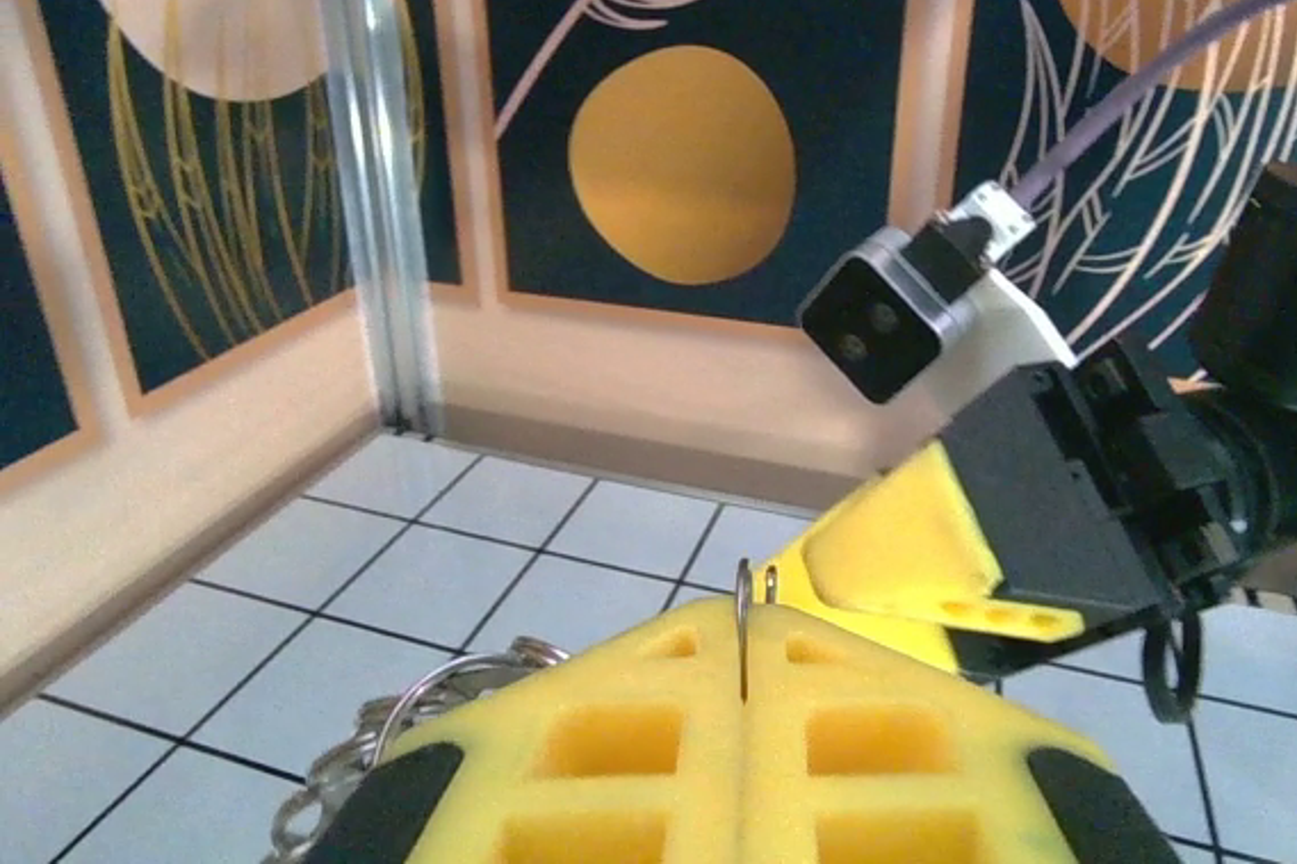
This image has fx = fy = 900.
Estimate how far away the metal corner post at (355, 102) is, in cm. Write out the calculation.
Actual size ≈ 5.6 cm
Edge pixels: (329, 106), (403, 97)
Apparent size = √((403 - 329)² + (106 - 97)²) = 75 px
Distance = focal length · actual size / apparent size = 900 · 5.6 / 75 = 67.2 cm
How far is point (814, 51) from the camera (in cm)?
61.2
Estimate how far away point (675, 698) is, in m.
0.072
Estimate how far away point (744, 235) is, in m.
0.678
